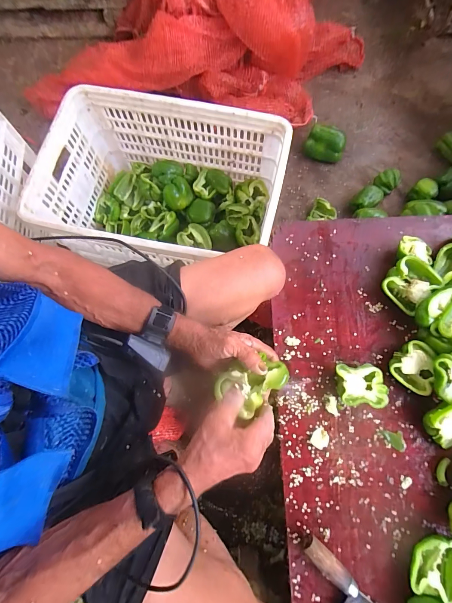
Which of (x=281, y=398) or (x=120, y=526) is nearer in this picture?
(x=120, y=526)

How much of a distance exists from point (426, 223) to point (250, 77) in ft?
3.13

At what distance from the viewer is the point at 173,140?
32.80 inches

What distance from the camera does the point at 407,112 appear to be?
46.42 inches

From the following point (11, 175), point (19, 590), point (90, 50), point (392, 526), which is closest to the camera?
point (19, 590)

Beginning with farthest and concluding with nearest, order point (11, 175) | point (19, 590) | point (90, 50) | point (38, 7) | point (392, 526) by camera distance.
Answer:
point (38, 7)
point (90, 50)
point (11, 175)
point (392, 526)
point (19, 590)

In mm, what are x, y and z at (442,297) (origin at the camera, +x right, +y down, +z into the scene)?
(353, -6, 489)

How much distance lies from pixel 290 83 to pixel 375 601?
1545 millimetres

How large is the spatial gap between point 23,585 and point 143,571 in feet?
0.44

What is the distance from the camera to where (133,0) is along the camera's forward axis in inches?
46.81

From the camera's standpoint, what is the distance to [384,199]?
100.6cm

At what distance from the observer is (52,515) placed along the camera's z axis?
362 millimetres

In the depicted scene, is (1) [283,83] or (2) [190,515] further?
(1) [283,83]

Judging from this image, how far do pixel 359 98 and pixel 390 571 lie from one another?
1.52m

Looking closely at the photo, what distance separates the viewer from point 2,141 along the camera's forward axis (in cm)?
67.4

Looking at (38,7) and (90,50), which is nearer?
(90,50)

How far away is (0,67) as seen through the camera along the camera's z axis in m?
1.23

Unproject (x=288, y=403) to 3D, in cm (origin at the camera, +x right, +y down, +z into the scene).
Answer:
(10.8, 17.7, 52.0)

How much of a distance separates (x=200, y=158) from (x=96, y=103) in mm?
292

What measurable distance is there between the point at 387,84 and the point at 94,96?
1347mm

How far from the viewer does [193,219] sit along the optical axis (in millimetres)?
861

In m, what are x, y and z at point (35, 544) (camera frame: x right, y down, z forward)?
(-0.213, 0.271, 0.335)

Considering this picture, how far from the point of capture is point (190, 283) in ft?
1.56
